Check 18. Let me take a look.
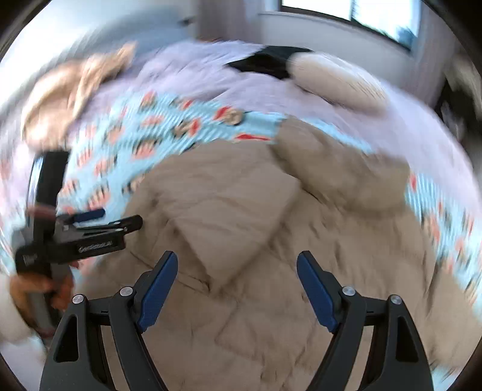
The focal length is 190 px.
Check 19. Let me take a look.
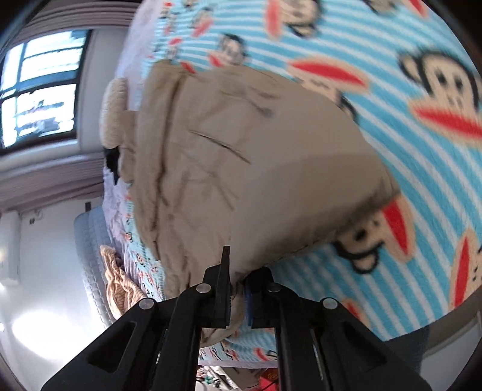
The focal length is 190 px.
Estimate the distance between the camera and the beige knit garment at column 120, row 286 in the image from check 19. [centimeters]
97.2 cm
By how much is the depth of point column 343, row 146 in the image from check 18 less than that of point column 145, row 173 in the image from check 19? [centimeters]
12.5 cm
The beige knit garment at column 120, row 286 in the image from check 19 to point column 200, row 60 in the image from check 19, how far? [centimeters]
128.2 cm
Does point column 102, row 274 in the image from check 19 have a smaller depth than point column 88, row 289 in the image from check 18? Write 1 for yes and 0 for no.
0
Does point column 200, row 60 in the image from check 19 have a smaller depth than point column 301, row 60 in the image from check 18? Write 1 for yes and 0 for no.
1
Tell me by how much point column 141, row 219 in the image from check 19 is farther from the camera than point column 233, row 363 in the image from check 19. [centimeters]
17.8 cm
